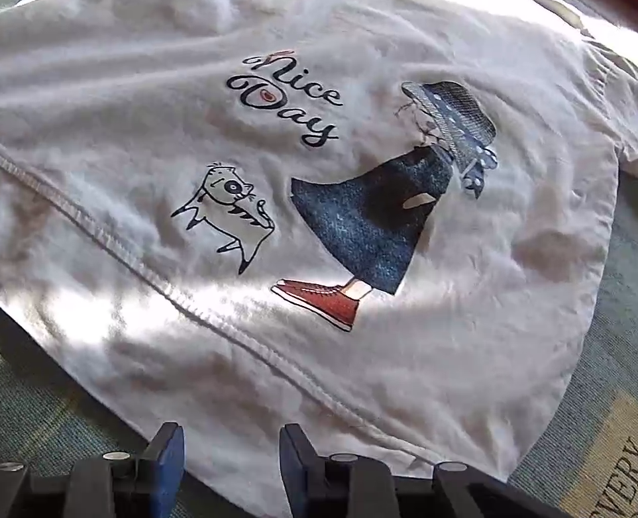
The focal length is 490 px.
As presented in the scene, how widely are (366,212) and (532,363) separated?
109mm

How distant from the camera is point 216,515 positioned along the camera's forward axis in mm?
175

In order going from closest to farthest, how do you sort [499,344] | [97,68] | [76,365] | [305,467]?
[305,467] < [76,365] < [499,344] < [97,68]

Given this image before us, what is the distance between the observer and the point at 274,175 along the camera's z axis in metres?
0.24

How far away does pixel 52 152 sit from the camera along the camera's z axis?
235 millimetres

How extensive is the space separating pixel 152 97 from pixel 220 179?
7.3 cm

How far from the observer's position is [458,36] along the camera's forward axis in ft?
1.10

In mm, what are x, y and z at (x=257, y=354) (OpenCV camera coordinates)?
(-25, 40, 203)

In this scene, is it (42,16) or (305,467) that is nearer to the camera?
(305,467)

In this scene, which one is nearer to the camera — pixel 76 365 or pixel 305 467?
pixel 305 467

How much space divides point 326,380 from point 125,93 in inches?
7.68

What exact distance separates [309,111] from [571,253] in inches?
6.49

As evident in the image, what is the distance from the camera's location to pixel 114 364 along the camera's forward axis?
0.19 metres

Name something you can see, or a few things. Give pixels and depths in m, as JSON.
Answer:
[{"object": "white T-shirt", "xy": [130, 144], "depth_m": 0.243}]

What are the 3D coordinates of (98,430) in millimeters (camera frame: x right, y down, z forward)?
(-91, 71, 183)

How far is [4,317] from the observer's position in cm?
19.6

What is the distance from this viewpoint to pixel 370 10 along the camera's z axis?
32.9 cm

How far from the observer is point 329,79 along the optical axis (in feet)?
0.93
